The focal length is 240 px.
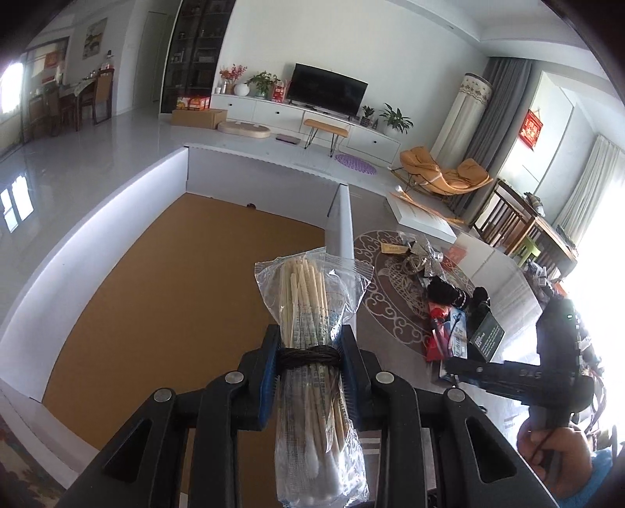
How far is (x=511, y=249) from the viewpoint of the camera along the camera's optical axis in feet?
5.547

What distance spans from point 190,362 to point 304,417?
7.27 inches

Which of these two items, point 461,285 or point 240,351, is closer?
point 240,351

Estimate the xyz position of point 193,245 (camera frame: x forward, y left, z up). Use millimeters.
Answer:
(340, 174, 40)

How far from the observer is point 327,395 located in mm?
95

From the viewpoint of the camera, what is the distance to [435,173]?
1.766m

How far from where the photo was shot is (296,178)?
1.307ft

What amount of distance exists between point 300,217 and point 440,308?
305mm

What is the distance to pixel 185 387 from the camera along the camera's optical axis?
20.1 centimetres

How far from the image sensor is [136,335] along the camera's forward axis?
219 mm

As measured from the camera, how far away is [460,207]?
235.8 cm

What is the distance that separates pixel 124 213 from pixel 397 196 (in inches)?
26.13

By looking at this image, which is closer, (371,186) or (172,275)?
(172,275)

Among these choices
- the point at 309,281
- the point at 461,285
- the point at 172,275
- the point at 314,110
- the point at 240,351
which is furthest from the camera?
the point at 314,110

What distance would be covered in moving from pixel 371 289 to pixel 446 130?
3.018 meters

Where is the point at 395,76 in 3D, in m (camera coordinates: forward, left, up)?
(2.074, -1.094, 2.380)

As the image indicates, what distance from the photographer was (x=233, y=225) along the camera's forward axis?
398mm

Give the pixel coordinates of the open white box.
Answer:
(97, 218)
